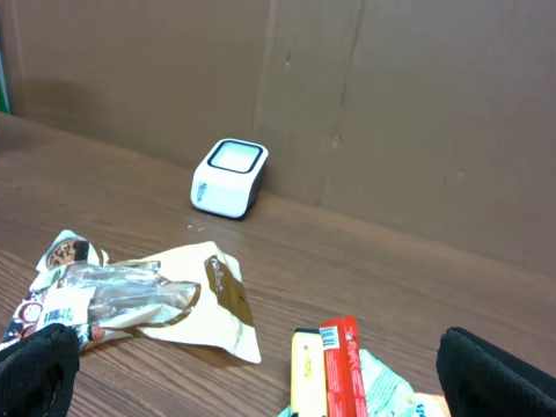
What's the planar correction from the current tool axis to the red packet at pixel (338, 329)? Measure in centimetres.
You'd move 6.8 cm to the right and 16.2 cm down.
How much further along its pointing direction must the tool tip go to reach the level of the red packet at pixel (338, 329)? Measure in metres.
Roughly 0.182 m.
